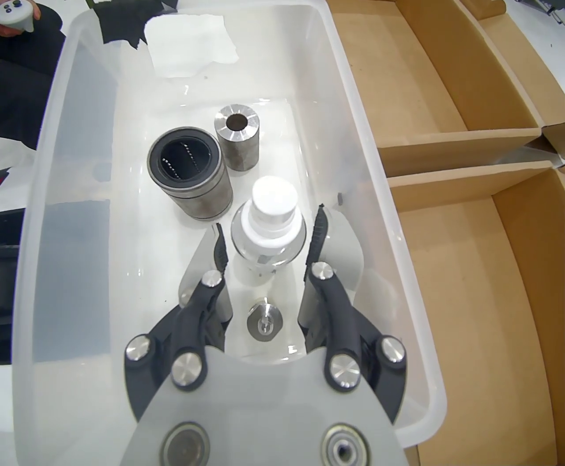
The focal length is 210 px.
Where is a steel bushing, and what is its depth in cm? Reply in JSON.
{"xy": [238, 137], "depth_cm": 17.2}
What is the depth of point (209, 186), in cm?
14.4
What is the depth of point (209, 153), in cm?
14.6
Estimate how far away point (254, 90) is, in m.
0.23
